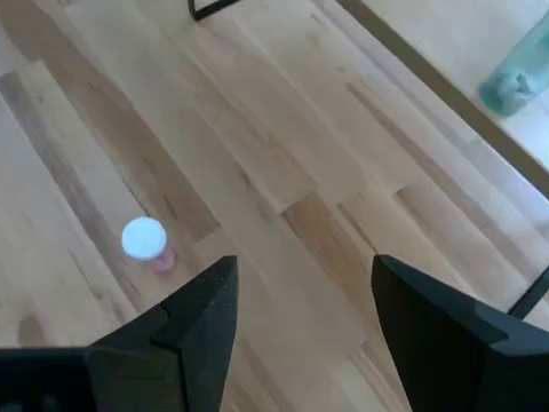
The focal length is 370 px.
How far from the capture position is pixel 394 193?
0.327m

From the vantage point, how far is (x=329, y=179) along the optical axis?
1.066 ft

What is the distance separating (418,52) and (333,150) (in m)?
0.150

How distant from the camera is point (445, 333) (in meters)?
0.069

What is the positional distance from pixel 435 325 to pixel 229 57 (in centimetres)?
34.1

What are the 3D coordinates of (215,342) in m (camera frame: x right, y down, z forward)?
(-0.013, 0.029, 0.079)

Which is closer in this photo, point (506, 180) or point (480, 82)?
point (480, 82)

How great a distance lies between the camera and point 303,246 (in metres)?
0.301

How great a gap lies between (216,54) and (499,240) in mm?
312

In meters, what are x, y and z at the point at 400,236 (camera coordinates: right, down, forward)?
(0.107, 0.026, 0.314)

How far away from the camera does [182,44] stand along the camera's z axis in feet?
1.179

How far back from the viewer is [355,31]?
0.389 metres

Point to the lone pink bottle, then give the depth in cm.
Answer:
[145,244], 22.6 cm

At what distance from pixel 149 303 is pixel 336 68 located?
27.8 cm

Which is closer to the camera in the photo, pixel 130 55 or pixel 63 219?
pixel 63 219

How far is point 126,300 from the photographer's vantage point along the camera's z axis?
0.892 feet

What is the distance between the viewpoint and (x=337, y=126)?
0.345m

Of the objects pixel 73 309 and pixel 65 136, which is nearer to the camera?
pixel 73 309
